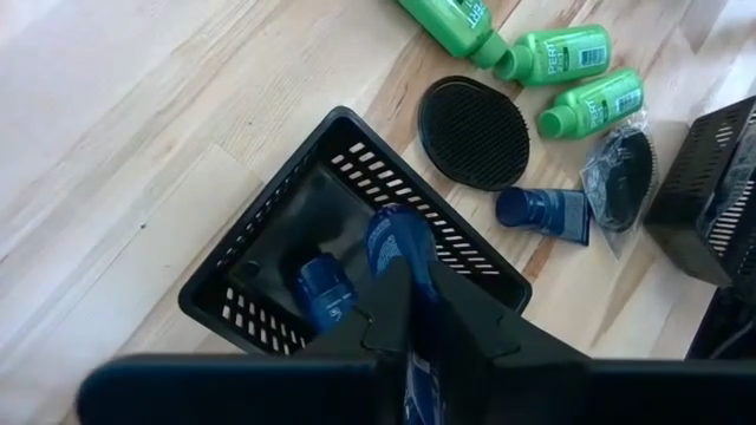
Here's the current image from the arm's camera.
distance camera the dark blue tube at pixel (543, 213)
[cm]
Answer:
27.1 cm
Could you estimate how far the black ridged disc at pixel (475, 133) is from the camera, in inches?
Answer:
10.5 in
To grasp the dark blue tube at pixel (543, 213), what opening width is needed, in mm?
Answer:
33 mm
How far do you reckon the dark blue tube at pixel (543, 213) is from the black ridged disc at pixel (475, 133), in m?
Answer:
0.074 m
